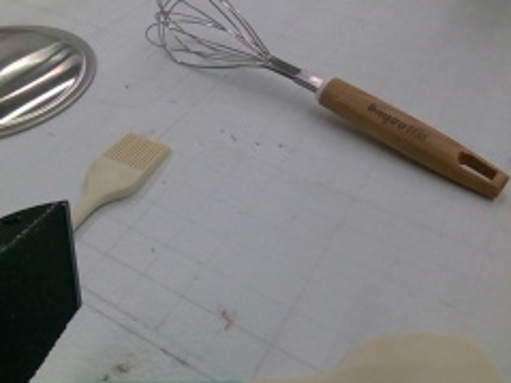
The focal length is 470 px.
Operator: With left and right reversed by mistake, which of the wooden handle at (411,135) or the whisk would be picked as 'the one on the left'?
Robot: the wooden handle
Operator: Which way, rightward or leftward in the camera's view, must the whisk be slid to knock into the wooden handle?
Robot: rightward
Operator: If y coordinates were measured upward from the bottom edge of the photo, which of the whisk or the wooden handle would have the smaller y?
Robot: the wooden handle
